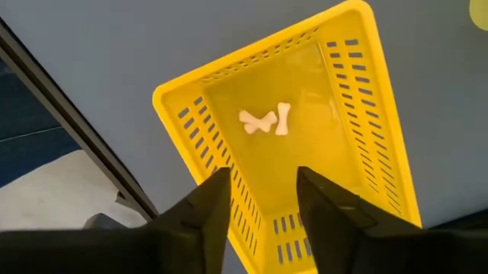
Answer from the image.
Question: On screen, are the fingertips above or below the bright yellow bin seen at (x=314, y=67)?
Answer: Below.

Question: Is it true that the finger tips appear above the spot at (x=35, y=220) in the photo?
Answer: Yes.

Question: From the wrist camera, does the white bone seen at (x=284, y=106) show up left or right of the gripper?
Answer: Right.

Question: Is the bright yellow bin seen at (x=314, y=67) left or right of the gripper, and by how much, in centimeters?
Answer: Right: 3.8 centimeters.

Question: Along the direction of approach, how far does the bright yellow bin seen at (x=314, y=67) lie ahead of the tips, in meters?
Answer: 0.082 meters.

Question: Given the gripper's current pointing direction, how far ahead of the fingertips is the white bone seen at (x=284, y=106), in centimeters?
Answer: 8.0 centimeters.

